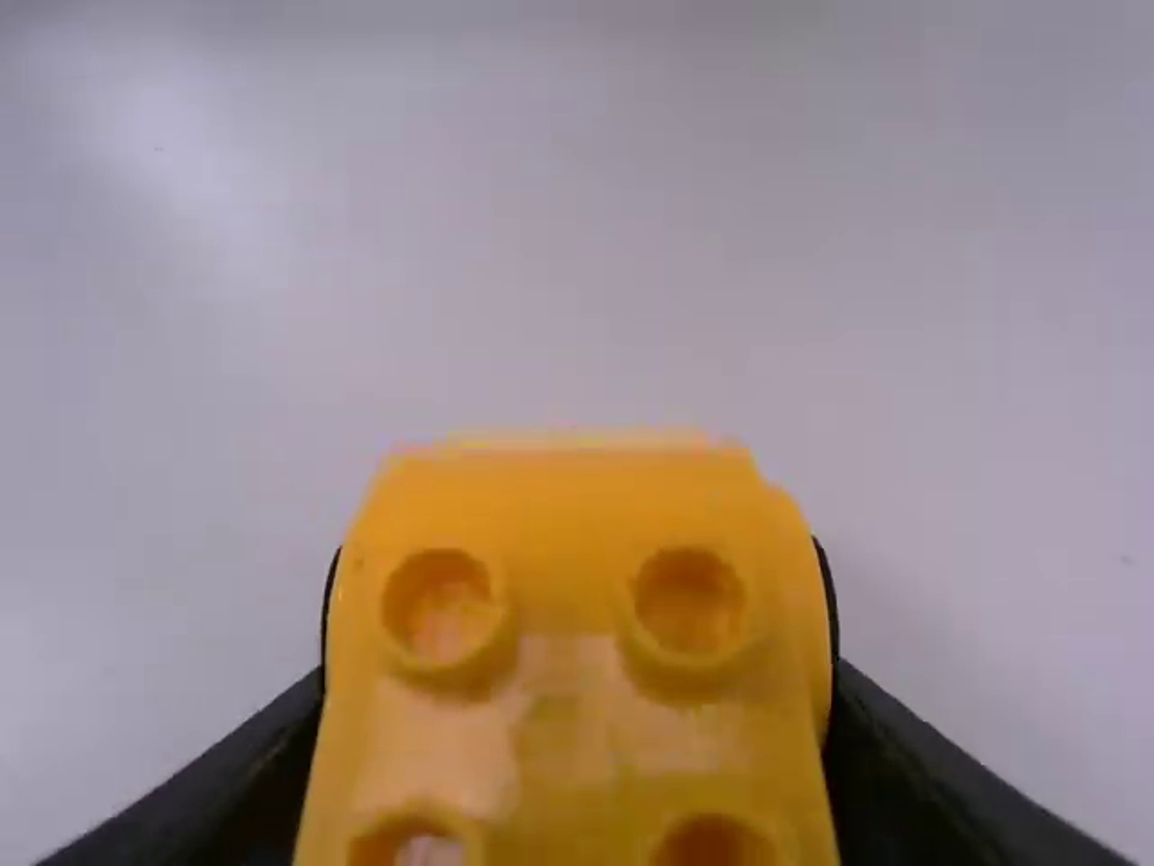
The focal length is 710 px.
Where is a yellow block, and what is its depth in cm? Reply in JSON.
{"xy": [579, 632], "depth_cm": 6.3}
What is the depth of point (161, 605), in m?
0.113
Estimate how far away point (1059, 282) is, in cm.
15.0
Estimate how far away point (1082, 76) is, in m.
0.198
